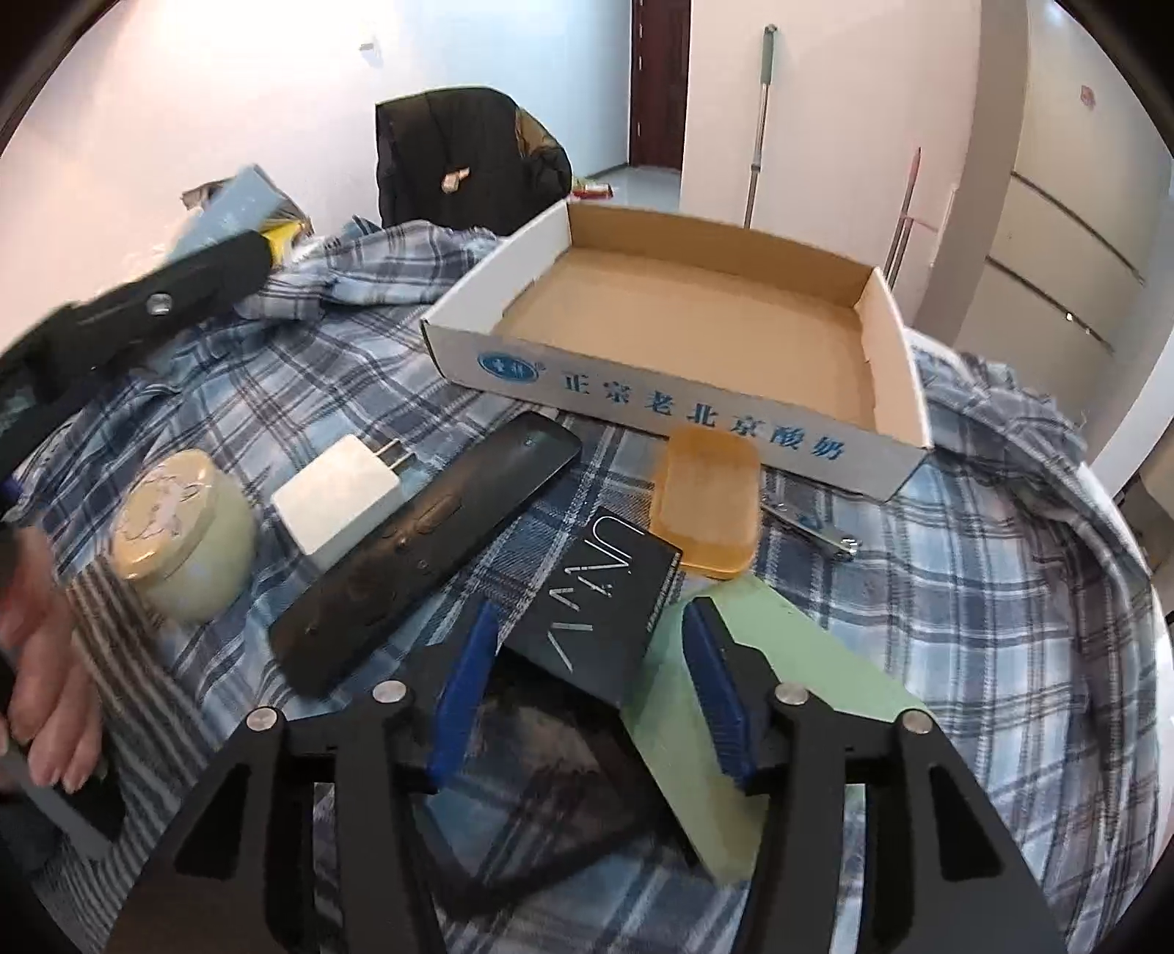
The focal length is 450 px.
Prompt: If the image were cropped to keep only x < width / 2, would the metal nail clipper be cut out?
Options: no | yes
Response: yes

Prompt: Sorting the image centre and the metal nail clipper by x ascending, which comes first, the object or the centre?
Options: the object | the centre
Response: the centre

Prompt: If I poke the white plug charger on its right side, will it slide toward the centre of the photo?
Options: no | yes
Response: no

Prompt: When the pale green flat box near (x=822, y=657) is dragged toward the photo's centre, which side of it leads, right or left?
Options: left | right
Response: left

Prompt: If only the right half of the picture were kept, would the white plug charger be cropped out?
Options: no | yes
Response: yes

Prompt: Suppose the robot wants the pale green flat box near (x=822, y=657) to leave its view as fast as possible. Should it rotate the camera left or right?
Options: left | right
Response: left

